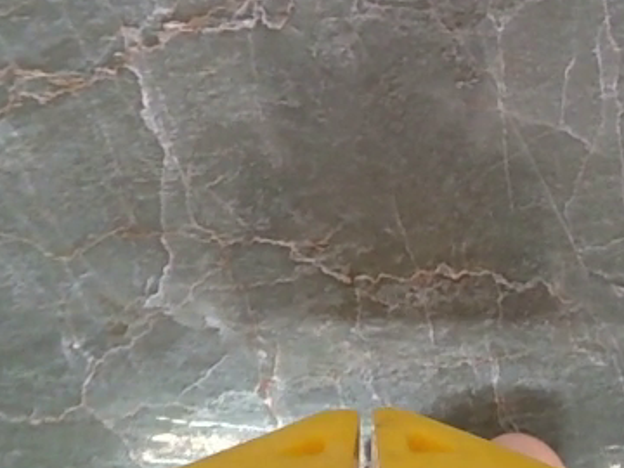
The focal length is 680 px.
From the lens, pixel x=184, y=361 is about 11.9 centimetres away.
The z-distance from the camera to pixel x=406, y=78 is 10.0 centimetres.
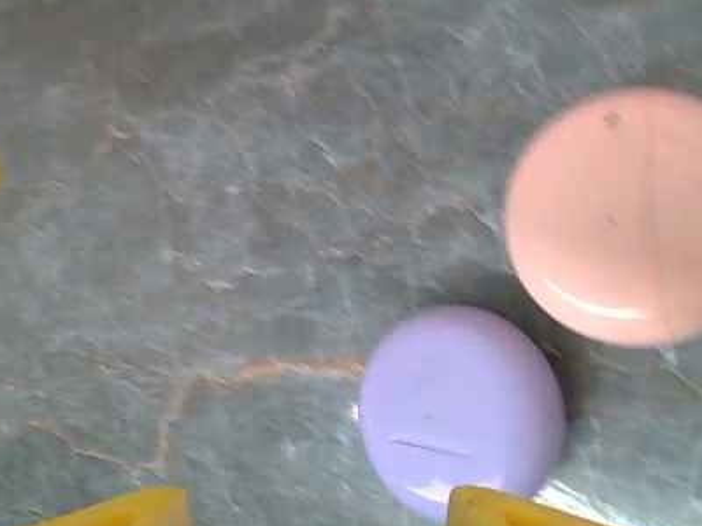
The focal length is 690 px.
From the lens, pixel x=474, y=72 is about 16.5 centimetres away.
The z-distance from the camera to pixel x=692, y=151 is 12.1 centimetres.
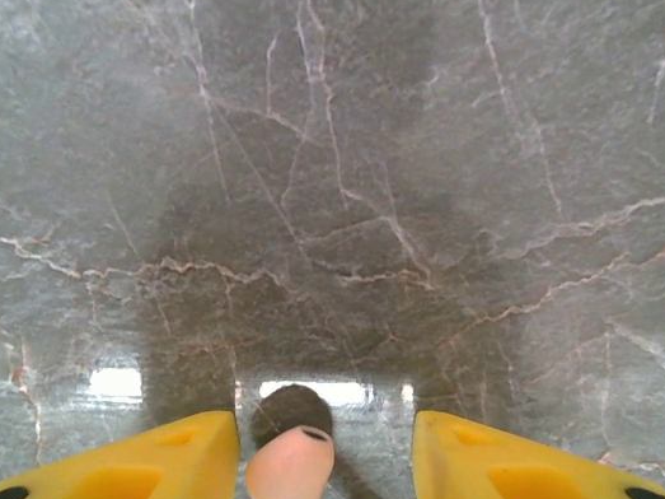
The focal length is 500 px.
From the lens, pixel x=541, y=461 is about 7.1 centimetres away.
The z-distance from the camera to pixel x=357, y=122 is 7.3 centimetres.
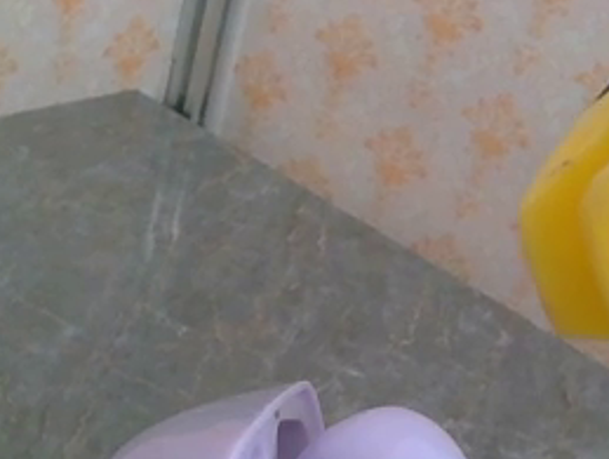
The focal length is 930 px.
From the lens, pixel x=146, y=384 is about 49.3 centimetres away.
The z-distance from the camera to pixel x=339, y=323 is 59.1 centimetres.
